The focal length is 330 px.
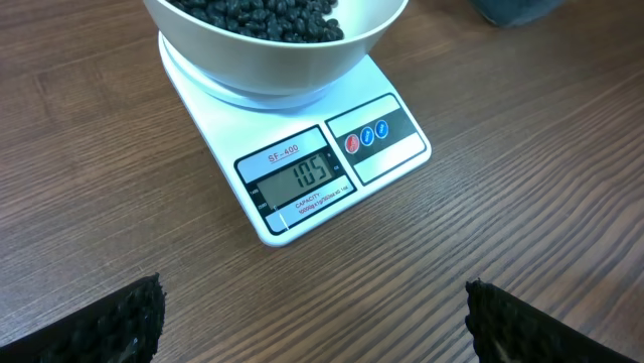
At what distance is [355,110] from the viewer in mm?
250

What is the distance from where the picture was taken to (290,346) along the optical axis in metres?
0.199

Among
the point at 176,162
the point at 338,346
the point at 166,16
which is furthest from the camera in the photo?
the point at 176,162

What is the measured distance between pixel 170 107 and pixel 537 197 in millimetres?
316

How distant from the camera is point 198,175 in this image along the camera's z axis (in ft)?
0.744

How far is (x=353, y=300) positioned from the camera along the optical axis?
218mm

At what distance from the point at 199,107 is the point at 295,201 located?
0.091 m

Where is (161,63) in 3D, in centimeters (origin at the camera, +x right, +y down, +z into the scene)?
(-12.6, -9.3, 25.4)

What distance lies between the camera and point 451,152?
28.5cm

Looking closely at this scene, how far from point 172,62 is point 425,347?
262 millimetres

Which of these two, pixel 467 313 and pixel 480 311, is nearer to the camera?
pixel 480 311

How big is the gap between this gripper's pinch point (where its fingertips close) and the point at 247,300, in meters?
0.124

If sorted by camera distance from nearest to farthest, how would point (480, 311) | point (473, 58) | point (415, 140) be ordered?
point (480, 311)
point (415, 140)
point (473, 58)

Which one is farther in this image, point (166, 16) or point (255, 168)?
point (255, 168)

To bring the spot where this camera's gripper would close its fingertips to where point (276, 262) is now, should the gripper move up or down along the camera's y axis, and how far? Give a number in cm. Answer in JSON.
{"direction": "down", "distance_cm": 1.9}

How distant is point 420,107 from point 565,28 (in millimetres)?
266

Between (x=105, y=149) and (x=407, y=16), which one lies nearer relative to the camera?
(x=105, y=149)

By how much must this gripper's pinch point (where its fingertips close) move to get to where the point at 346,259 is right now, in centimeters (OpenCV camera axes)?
(1.8, 2.0, 13.2)

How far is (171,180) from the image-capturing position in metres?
0.221

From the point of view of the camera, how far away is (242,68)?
6.67 inches

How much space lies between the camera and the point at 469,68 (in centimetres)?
33.3

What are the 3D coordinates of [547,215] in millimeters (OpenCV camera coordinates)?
(197, 29, 283)

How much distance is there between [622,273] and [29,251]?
1.435 ft

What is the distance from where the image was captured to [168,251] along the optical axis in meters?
0.204

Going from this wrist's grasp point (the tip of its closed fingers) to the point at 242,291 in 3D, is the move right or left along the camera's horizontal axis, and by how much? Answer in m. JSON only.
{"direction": "left", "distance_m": 0.050}

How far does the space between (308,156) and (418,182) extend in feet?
0.318

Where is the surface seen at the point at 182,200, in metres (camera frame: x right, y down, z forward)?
(-0.094, 0.012, 0.218)
